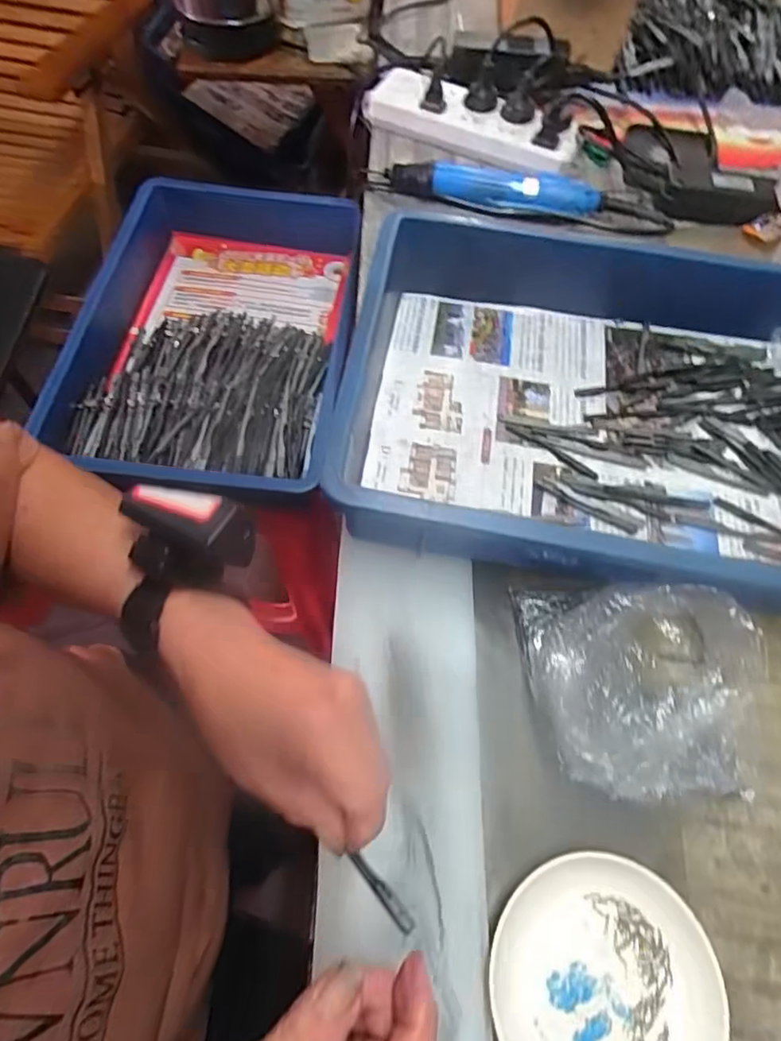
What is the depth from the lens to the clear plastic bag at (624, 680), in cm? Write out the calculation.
Edges: (527, 682), (765, 682)
True span across the line of sight ≈ 14.8 cm
Apparent span = 765 - 527 = 238 px
Focal length ≈ 590 px
Distance = focal length * true span / apparent span = 590 * 14.8 / 238 = 36.7 cm
